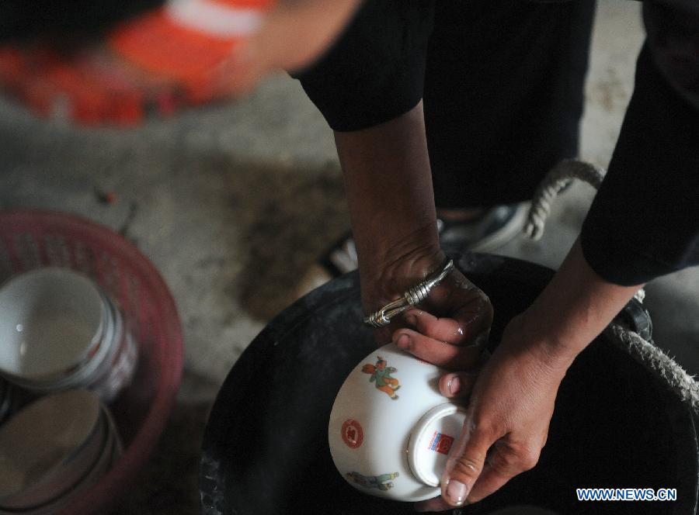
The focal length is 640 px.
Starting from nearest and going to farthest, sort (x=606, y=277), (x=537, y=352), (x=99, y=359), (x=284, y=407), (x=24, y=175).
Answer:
(x=606, y=277)
(x=537, y=352)
(x=284, y=407)
(x=99, y=359)
(x=24, y=175)

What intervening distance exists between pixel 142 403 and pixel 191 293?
227mm

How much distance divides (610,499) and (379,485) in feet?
0.82

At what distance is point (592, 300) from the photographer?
0.47 metres

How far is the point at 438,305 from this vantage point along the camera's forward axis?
26.6 inches

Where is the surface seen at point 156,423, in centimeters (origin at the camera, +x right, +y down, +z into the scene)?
(-25, 22, 83)

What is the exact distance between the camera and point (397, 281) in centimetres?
68

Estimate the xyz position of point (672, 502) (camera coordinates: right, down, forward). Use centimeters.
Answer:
(28, 21, 54)

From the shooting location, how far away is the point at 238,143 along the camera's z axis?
53.4 inches

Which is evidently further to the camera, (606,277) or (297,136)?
(297,136)

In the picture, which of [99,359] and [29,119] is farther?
[29,119]

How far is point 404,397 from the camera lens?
0.59m

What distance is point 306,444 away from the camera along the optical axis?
750mm

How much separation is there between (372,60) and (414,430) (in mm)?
333

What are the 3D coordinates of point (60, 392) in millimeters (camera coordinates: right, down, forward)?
(-417, 194, 916)

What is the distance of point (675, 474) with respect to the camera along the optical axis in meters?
0.55

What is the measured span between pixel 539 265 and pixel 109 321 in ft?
1.99

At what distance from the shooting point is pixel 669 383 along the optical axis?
565mm

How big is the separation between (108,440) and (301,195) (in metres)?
0.59

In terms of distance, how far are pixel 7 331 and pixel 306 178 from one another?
1.97ft

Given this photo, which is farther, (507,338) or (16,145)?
(16,145)

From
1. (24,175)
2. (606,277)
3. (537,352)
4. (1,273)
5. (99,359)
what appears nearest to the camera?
(606,277)

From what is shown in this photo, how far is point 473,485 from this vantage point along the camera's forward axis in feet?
1.94
